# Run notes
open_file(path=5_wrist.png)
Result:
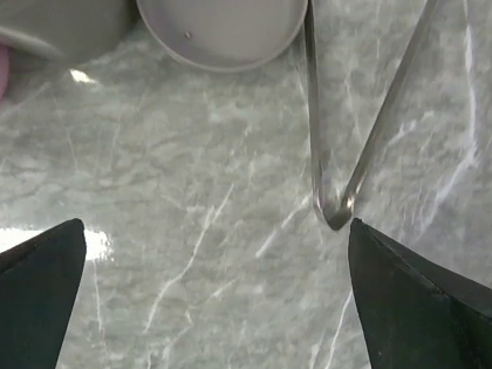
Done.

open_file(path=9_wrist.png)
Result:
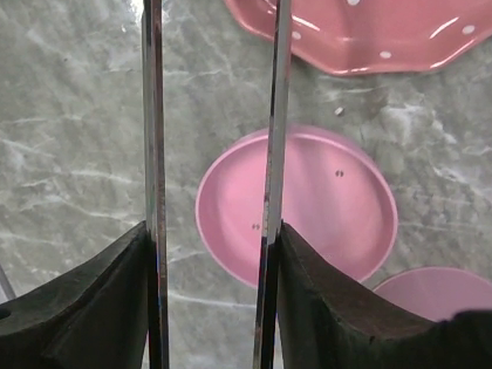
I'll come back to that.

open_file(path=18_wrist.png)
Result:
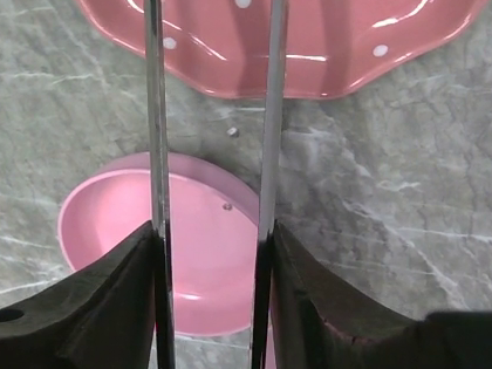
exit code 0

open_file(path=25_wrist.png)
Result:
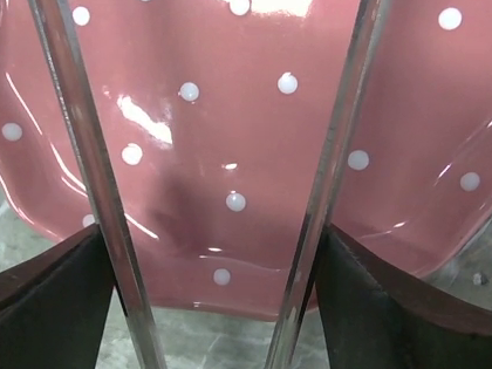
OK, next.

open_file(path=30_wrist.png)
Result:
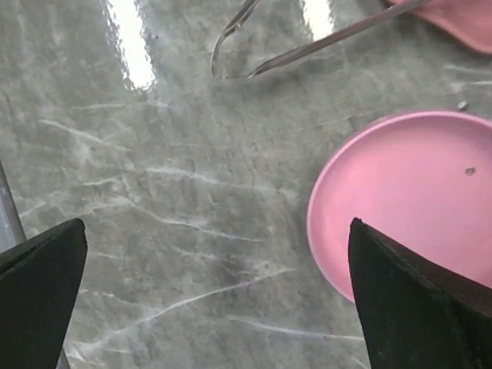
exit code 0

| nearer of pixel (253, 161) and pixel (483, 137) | Pixel (483, 137). |
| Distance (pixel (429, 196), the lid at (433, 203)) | 5 mm. |
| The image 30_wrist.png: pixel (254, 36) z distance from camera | 241 mm. |
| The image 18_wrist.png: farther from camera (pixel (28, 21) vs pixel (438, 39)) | Pixel (28, 21). |
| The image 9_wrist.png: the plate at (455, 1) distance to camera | 234 mm. |
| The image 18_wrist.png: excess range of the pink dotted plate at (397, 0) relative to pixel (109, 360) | 96 mm. |
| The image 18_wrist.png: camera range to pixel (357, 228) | 241 mm. |
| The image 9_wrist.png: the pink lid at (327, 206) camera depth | 280 mm. |
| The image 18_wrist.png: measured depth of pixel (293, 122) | 218 mm. |
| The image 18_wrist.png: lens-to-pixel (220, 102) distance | 216 mm. |
